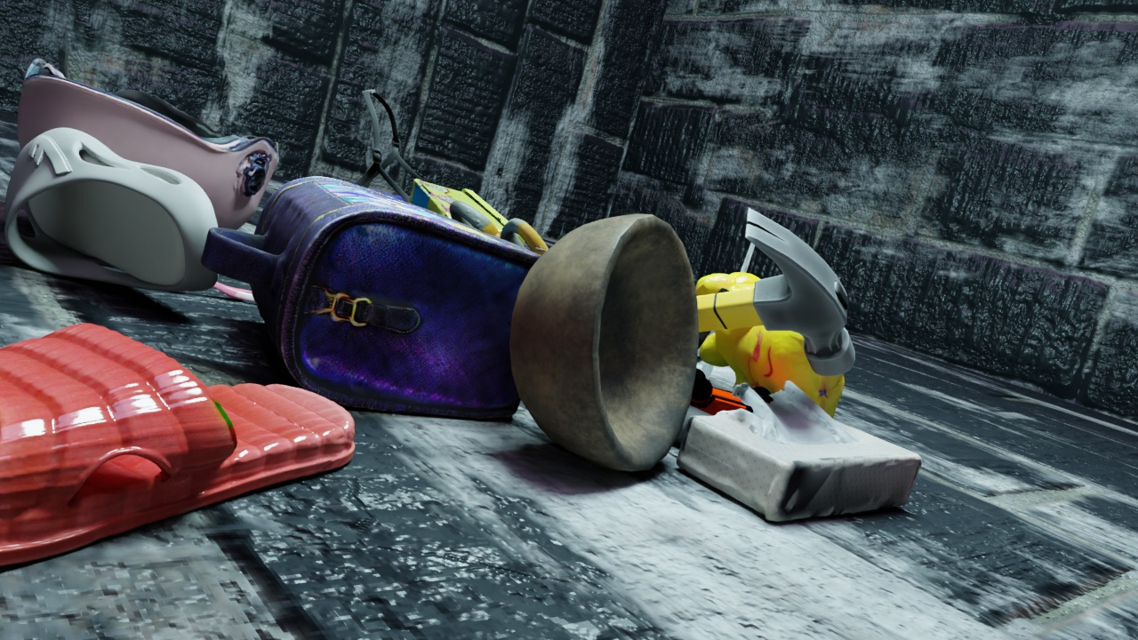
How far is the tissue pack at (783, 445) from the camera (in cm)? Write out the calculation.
Endpoints: (701, 414), (875, 510)
Actual span ≈ 14.3 cm
Span in the image = sqrt((875 - 701)^2 + (510 - 414)^2) = 199 px
Focal length ≈ 820 px
Distance from the camera = focal length * actual span / span in the image = 820 * 14.3 / 199 = 58.9 cm
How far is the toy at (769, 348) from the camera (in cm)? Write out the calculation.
Endpoints: (710, 274), (833, 416)
Actual span ≈ 17.8 cm
Span in the image = sqrt((833 - 710)^2 + (416 - 274)^2) = 188 px
Distance from the camera = focal length * actual span / span in the image = 820 * 17.8 / 188 = 77.6 cm
